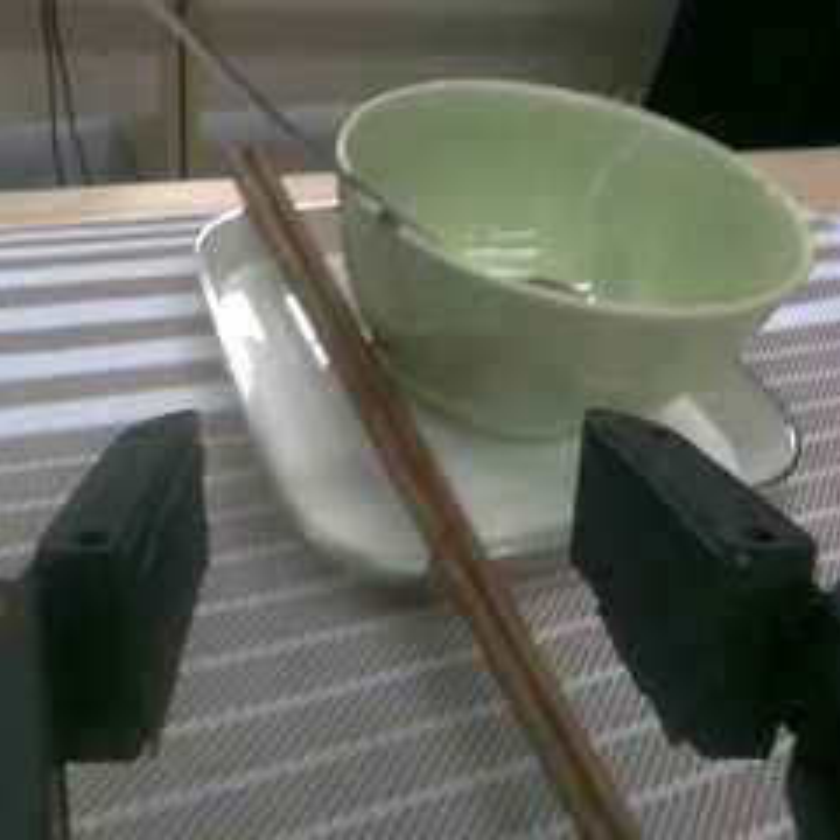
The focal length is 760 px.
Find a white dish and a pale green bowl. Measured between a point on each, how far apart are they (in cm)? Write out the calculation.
White dish: pixel (512, 477), depth: about 20.5 cm
Pale green bowl: pixel (551, 183), depth: about 24.3 cm
Gap in the image plane: about 9.4 cm
Depth gap = 24.3 - 20.5 = 3.8 cm
Straight-line distance = sqrt(gap in the image plane^2 + depth gap^2) = sqrt(9.4^2 + 3.8^2) = 10.1 cm
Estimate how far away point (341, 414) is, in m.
0.218
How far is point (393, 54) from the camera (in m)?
1.459
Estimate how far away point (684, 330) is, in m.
0.158
